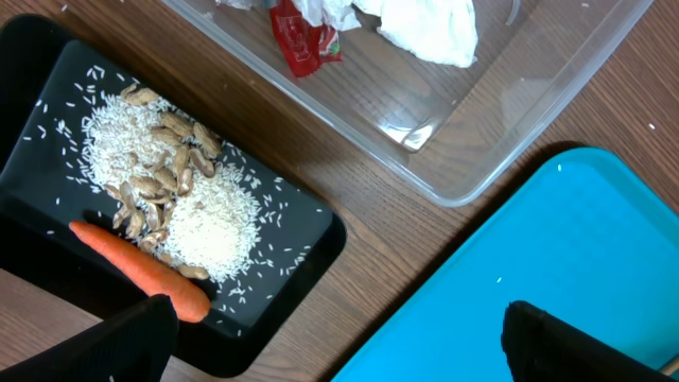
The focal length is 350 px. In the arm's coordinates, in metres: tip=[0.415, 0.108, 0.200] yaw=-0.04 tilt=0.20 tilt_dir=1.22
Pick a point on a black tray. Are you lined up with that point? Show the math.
Black tray: pixel (220, 344)
Going straight down, the gripper lands at: (325, 166)
Error right in the image ≈ -0.100 m
Error up in the image ≈ -0.171 m
Image right, in the arm's axes = (cos(yaw), sin(yaw)) = (cos(-0.04), sin(-0.04)) = (0.999, -0.040)
Image up, in the arm's axes = (-sin(yaw), cos(yaw)) = (0.040, 0.999)
Move = error right × image right + error up × image up = -0.100 × (0.999, -0.040) + (-0.171) × (0.040, 0.999) = (-0.107, -0.167) m
Target = tip + move = (0.415, 0.108) + (-0.107, -0.167) = (0.308, -0.059) m
Distance to move = √((-0.107)² + (-0.167)²) = 0.198 m
Lined up (within 0.02 m)? 0.198 ≥ 0.02, so no
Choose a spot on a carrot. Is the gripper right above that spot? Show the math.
Carrot: pixel (152, 276)
Going straight down, the gripper lands at: (325, 166)
Error right in the image ≈ -0.147 m
Error up in the image ≈ -0.092 m
Image right, in the arm's axes = (cos(yaw), sin(yaw)) = (cos(-0.04), sin(-0.04)) = (0.999, -0.040)
Image up, in the arm's axes = (-sin(yaw), cos(yaw)) = (0.040, 0.999)
Move = error right × image right + error up × image up = -0.147 × (0.999, -0.040) + (-0.092) × (0.040, 0.999) = (-0.151, -0.086) m
Target = tip + move = (0.415, 0.108) + (-0.151, -0.086) = (0.264, 0.022) m
Distance to move = √((-0.151)² + (-0.086)²) = 0.174 m
Lined up (within 0.02 m)? 0.174 ≥ 0.02, so no
